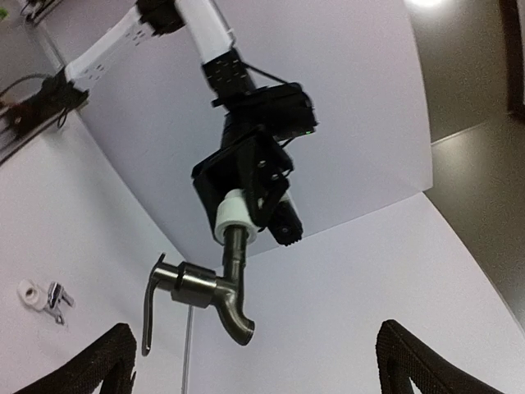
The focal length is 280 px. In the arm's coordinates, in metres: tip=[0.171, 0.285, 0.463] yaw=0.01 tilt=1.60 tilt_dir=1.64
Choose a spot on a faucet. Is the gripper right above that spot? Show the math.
Faucet: pixel (206, 287)
Spot straight below the gripper: left of the image
Offset right in the image ~ 0.027 m
Offset up in the image ~ 0.079 m
Image right, in the arm's axes = (cos(yaw), sin(yaw)) = (cos(0.01), sin(0.01)) = (1.000, 0.010)
Image up, in the arm's axes = (-sin(yaw), cos(yaw)) = (-0.010, 1.000)
Move = offset right * image right + offset up * image up = 0.027 * (1.000, 0.010) + 0.079 * (-0.010, 1.000) = (0.026, 0.079) m
Target = tip + move = (0.171, 0.285) + (0.026, 0.079) = (0.197, 0.364) m
Length of the move = sqrt(0.026**2 + 0.079**2) = 0.083 m
Lined up (within 0.02 m)? 0.083 >= 0.02, so no
